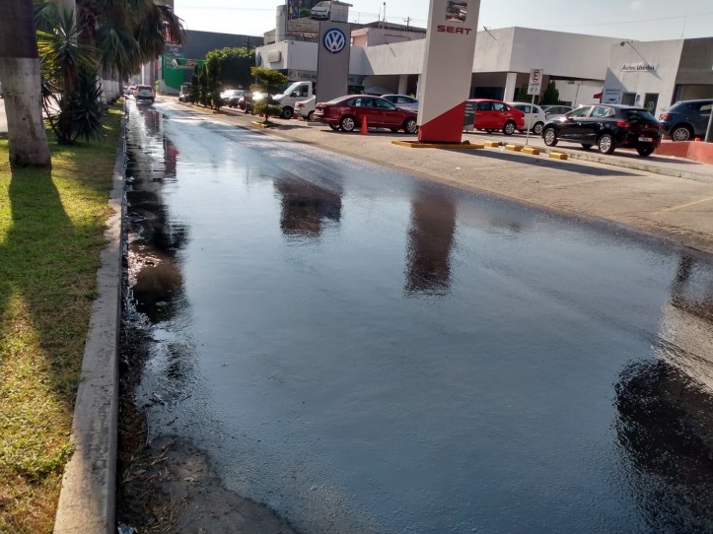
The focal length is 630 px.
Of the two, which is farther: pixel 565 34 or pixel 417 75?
pixel 417 75

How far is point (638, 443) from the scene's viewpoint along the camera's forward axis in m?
3.68

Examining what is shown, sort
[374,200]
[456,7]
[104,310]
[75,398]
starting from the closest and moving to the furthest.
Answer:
[75,398] → [104,310] → [374,200] → [456,7]

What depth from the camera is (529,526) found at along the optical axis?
291 centimetres

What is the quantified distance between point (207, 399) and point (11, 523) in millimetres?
1520

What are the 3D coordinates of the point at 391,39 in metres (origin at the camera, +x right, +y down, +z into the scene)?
(3.41, -22.55, 62.89)

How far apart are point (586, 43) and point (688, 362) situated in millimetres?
39945

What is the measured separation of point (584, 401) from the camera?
4152 mm

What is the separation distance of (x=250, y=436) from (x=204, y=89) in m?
53.2

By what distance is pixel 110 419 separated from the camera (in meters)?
3.30

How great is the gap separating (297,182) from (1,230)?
22.9 ft

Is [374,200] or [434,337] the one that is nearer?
[434,337]

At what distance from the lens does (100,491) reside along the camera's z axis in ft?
8.97

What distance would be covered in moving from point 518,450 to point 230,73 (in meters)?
75.0

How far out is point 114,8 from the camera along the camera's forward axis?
86.9 ft

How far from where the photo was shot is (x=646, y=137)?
68.9 ft

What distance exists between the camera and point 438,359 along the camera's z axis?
4.68m

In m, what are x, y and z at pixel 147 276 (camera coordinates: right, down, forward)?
(-2.16, 0.10, 6.45)

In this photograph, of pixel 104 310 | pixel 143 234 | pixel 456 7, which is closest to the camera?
pixel 104 310

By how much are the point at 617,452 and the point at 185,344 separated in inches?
121

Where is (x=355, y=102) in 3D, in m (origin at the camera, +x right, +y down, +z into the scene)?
(-0.05, -7.81, 30.09)

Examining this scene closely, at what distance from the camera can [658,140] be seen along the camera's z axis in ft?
68.8

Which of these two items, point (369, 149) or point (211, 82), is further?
point (211, 82)
